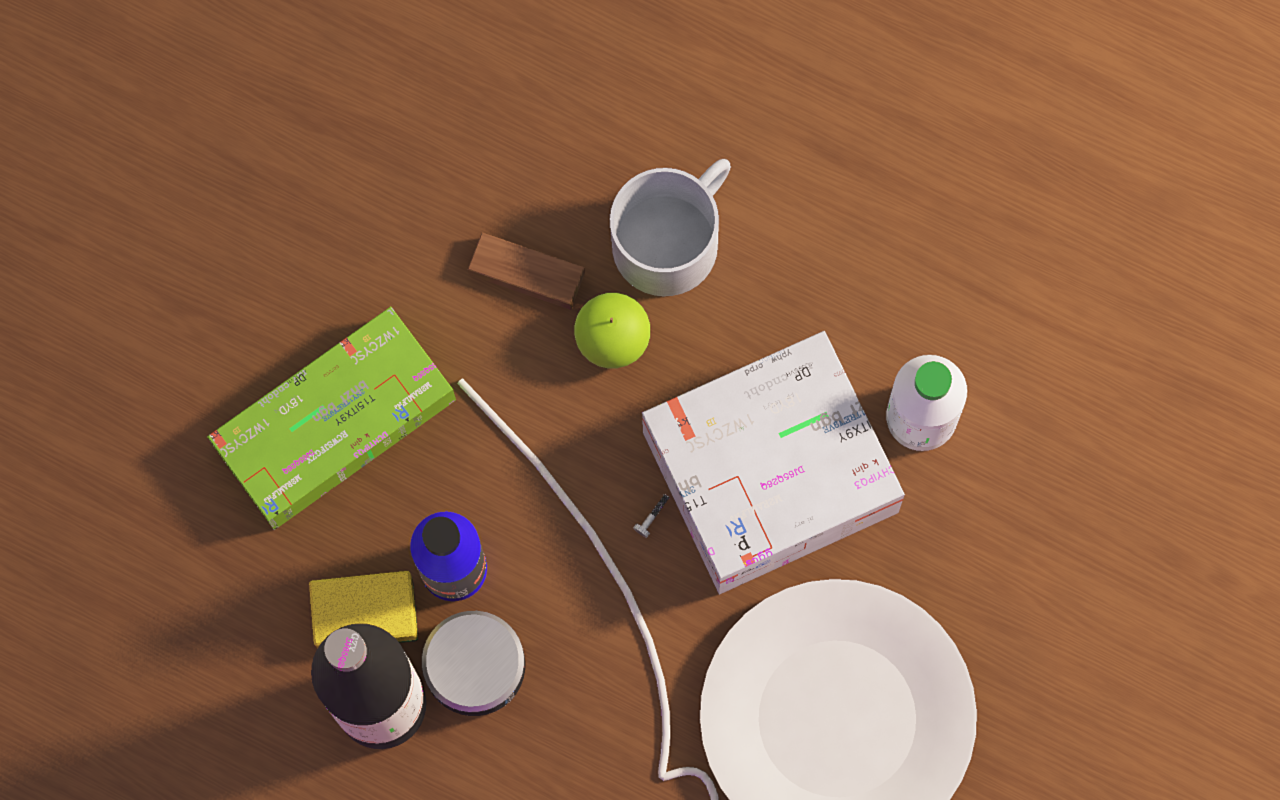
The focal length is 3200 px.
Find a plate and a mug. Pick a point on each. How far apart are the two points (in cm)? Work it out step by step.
Plate: pixel (838, 699), depth: about 267.5 cm
Mug: pixel (667, 228), depth: about 277.2 cm
Offset across the image: about 42.4 cm
Depth offset = 277.2 - 267.5 = 9.7 cm
Distance = sqrt(offset across the image^2 + depth offset^2) = sqrt(42.4^2 + 9.7^2) = 43.5 cm
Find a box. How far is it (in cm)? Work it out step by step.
Position in the image: (772, 462)
Opposite edges: (677, 505), (866, 418)
Size in pixels = sqrt((866 - 677)^2 + (505 - 418)^2) = 208 px
Physical size: about 17.3 cm
Depth = focal length * physical size / size in pixels = 3200 * 17.3 / 208 = 266.2 cm
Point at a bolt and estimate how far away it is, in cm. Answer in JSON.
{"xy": [650, 517], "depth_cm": 270.7}
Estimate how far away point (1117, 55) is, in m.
2.808
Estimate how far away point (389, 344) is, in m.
2.713
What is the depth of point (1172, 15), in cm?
281.6
